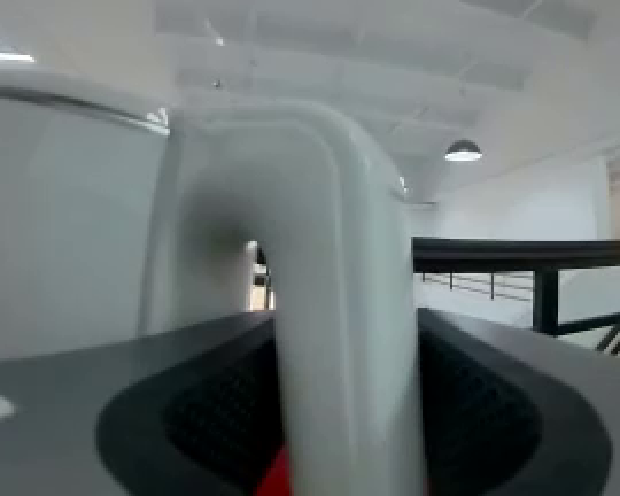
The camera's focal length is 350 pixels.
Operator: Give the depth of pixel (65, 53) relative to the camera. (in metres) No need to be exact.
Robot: 2.69 m
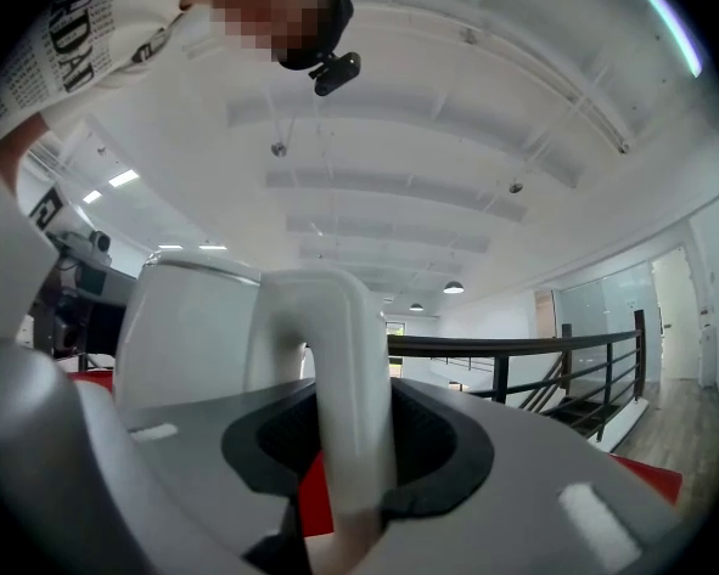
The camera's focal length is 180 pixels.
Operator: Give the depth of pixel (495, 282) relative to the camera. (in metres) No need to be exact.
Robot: 4.21 m
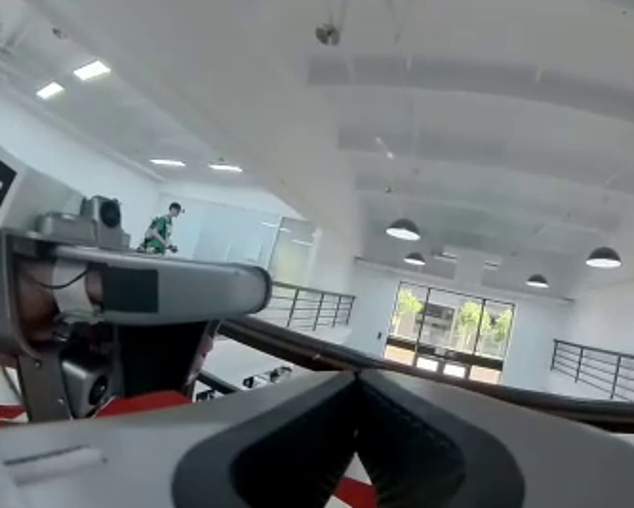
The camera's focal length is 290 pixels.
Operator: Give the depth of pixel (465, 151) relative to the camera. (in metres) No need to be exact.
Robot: 3.88 m
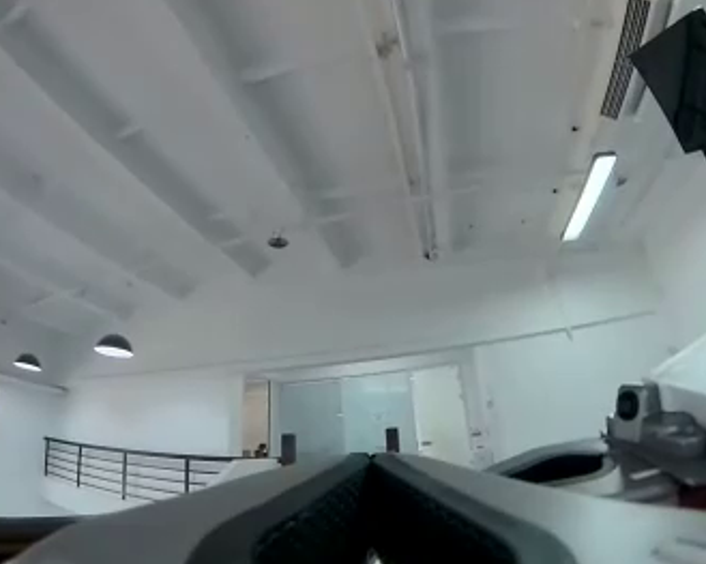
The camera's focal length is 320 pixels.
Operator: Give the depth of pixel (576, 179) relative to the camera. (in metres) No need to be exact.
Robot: 3.02 m
